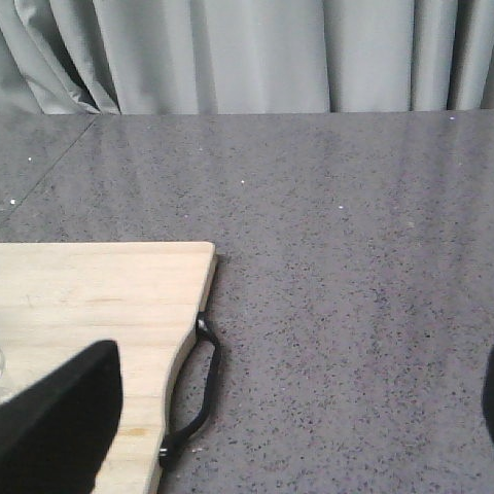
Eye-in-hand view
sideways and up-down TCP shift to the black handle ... left 8 cm, down 14 cm
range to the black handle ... 28 cm
